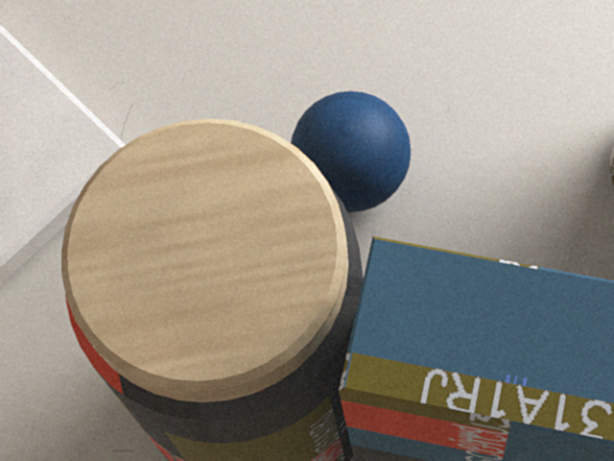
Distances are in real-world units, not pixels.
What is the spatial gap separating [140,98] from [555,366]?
0.258 metres

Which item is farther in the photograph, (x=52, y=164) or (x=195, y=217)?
(x=52, y=164)

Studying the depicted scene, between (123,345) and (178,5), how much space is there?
22.2cm

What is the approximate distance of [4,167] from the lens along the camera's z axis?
53.4 centimetres

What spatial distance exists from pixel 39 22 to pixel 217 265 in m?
0.221

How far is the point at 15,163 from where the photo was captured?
0.535 meters

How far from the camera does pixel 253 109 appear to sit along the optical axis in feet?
1.808

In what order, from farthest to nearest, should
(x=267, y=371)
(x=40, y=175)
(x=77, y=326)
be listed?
(x=40, y=175), (x=77, y=326), (x=267, y=371)

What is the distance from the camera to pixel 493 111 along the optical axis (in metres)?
0.545

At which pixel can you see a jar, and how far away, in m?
[217, 292], 0.375 m

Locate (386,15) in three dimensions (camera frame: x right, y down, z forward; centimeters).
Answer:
(2.8, -7.6, 55.9)

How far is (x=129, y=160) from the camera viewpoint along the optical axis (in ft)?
1.272

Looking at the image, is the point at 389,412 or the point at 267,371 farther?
the point at 267,371

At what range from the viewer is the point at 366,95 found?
515mm

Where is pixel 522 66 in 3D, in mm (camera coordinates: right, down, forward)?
(74, -57, 549)

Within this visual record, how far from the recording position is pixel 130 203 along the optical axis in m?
0.384

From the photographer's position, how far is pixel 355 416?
0.358m

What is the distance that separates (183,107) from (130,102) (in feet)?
0.062
